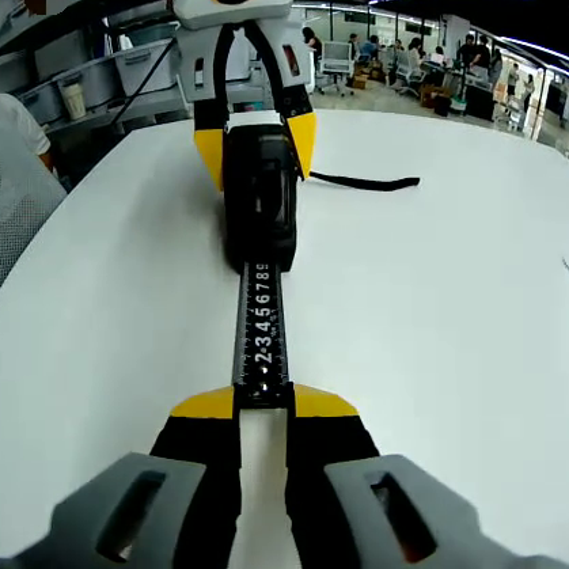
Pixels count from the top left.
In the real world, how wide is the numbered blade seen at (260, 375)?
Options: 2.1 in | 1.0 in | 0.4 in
1.0 in
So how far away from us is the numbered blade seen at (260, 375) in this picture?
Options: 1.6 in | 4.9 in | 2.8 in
4.9 in
